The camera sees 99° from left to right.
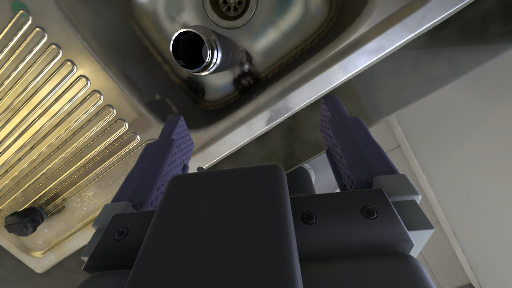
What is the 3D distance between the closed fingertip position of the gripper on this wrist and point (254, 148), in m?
0.189

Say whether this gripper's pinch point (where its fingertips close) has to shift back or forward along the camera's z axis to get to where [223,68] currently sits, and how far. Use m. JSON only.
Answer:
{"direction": "forward", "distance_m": 0.210}

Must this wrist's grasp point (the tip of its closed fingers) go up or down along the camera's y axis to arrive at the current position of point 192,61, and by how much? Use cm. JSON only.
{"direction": "up", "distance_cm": 12.0}

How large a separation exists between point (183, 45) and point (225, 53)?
0.063 metres

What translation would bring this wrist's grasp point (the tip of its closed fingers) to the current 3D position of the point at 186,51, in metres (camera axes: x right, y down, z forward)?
(-0.106, -0.129, 0.185)

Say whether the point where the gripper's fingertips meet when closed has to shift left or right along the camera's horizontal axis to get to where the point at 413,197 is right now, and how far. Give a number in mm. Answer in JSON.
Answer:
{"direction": "right", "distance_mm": 57}

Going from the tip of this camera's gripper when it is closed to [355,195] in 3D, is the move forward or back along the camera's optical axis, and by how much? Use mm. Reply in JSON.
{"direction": "back", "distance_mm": 87}

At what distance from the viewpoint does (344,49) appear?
0.948 feet

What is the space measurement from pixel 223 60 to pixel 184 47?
2.50 inches

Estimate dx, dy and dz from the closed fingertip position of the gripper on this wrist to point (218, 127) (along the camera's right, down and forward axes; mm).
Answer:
(-57, -11, 187)

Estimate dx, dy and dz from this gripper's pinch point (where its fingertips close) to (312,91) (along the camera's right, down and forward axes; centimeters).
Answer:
(8.1, -5.8, 14.8)

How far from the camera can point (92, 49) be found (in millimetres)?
319

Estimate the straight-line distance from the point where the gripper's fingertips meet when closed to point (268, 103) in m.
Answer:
0.170

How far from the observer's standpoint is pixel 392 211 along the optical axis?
64 millimetres

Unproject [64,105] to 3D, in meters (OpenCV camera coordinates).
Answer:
(-0.305, -0.061, 0.349)

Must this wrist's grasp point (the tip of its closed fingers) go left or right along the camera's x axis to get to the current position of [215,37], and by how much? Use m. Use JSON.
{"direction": "left", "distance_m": 0.053}

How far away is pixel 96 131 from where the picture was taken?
364 millimetres

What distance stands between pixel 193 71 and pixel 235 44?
0.188 meters

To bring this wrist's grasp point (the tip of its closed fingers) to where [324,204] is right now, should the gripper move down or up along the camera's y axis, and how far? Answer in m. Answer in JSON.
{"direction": "down", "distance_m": 0.035}

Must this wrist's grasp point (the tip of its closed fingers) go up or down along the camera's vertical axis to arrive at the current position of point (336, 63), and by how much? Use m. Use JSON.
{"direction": "up", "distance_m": 0.091}
